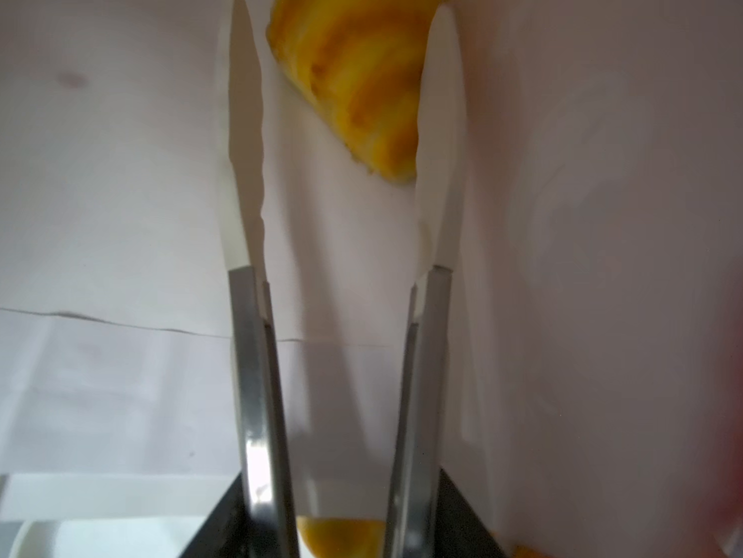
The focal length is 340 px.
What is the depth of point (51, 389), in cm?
14.5
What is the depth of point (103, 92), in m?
0.164
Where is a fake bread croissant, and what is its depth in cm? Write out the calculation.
Pixel: (345, 46)
Edges: (283, 70), (419, 90)
Size in pixels = sqrt((419 - 283)^2 + (90 - 70)^2) = 137 px
True size: about 6.3 cm
Depth = focal length * true size / size in pixels = 340 * 6.3 / 137 = 15.6 cm
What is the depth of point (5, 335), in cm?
14.5
